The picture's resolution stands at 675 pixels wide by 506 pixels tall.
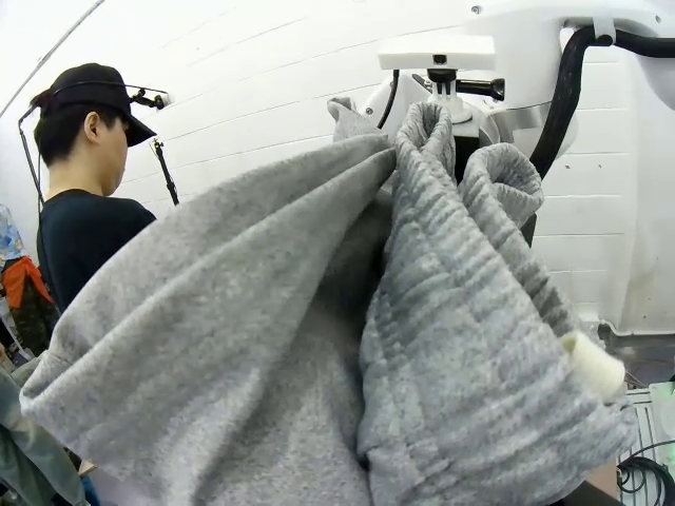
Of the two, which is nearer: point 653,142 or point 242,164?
point 653,142

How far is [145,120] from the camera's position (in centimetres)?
165.0

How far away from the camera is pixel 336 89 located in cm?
126.4

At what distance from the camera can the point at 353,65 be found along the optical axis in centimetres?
119.8

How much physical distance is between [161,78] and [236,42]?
45.5cm

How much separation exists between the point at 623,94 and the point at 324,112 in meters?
1.106

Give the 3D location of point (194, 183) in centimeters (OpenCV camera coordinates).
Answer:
(-68.4, -36.1, 173.7)

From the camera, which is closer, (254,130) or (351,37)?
(351,37)

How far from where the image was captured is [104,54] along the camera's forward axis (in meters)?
1.505

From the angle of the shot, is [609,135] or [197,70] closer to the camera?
[609,135]

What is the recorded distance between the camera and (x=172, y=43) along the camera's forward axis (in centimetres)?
136.4

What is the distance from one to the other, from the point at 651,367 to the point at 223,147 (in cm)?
216.1

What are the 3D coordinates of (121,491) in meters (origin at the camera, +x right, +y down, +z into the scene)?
(-1.101, 1.197, 1.478)

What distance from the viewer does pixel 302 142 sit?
1.423 m

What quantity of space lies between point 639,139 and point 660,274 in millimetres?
603

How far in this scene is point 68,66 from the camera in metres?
1.630

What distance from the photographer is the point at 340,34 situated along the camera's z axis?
45.18 inches

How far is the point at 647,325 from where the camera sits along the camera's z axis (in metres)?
1.328

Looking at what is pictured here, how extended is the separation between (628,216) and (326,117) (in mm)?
1237

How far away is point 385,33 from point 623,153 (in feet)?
3.137

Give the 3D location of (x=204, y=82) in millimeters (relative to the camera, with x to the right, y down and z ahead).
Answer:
(-553, -737, 1419)
